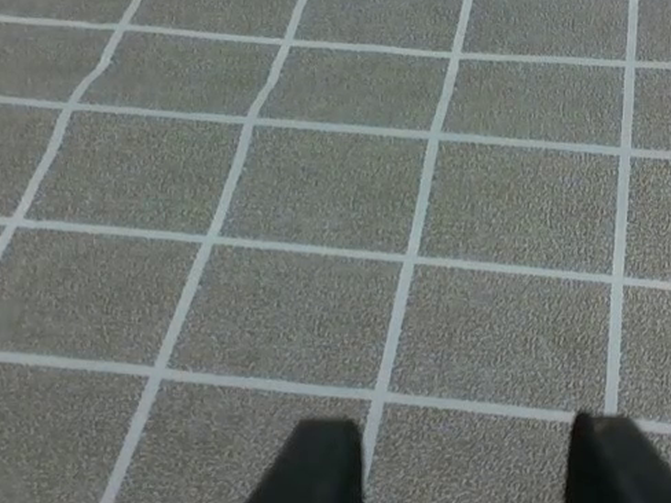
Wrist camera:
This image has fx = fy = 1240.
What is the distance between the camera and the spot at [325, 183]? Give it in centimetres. About 30.6 cm.
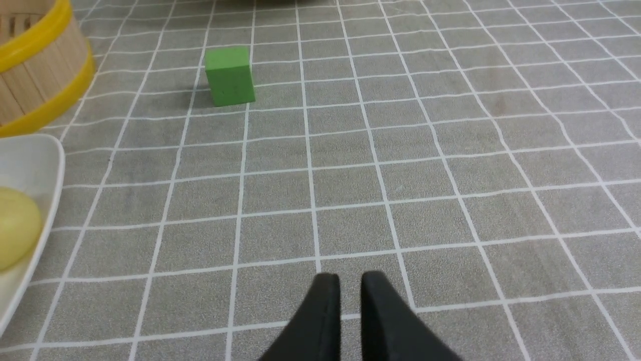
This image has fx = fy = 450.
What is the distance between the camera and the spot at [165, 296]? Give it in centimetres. About 25.1 cm.
